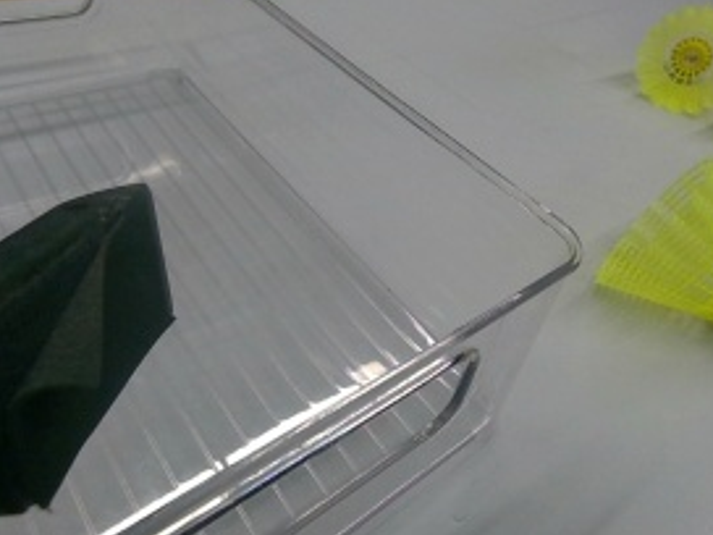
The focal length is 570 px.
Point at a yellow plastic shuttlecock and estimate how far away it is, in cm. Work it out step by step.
Pixel: (669, 260)
Opposite edges: (662, 302), (708, 160)
Apparent size = sqrt((708 - 662)^2 + (302 - 160)^2) = 149 px
True size ≈ 6.0 cm
Depth = focal length * true size / apparent size = 570 * 6.0 / 149 = 23.0 cm
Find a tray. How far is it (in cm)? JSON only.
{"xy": [370, 260], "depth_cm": 22.9}
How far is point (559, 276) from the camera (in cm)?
12.6
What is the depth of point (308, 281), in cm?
21.6
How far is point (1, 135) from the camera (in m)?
0.25
